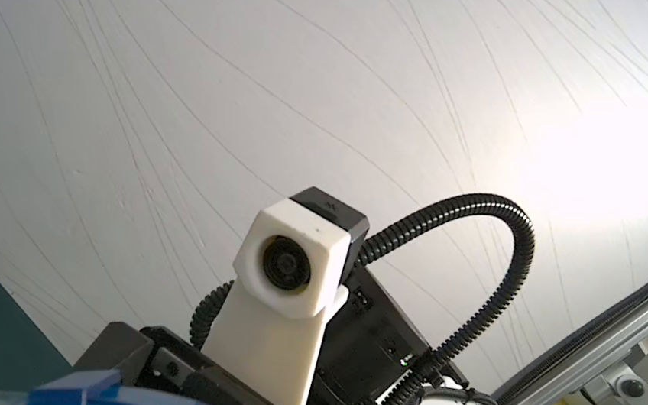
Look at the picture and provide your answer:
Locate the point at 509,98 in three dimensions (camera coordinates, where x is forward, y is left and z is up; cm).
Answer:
(67.8, -21.9, 11.4)

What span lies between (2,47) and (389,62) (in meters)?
0.48

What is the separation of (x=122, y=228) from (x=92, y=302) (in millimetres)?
108

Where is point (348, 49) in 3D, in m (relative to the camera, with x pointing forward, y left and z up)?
(0.664, -0.025, 0.171)

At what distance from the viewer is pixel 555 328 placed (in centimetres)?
69.4

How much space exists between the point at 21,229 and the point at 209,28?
35.3 centimetres

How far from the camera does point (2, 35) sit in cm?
63.3

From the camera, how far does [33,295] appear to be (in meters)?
0.66

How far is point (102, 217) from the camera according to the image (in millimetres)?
663

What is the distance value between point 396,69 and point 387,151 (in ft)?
0.30

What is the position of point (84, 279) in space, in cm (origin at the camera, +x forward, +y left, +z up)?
(66.7, 33.1, -9.9)

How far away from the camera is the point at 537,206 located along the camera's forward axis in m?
0.69

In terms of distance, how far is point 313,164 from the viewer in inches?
26.59

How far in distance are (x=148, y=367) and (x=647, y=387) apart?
641mm

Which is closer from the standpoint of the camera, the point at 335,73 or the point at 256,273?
the point at 256,273

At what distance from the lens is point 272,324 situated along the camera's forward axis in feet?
0.62

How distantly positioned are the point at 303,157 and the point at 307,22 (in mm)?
151

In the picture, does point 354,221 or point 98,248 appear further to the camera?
point 98,248

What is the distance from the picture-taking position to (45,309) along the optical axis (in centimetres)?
66.4

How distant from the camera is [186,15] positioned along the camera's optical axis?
648 mm

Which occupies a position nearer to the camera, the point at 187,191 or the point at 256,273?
the point at 256,273
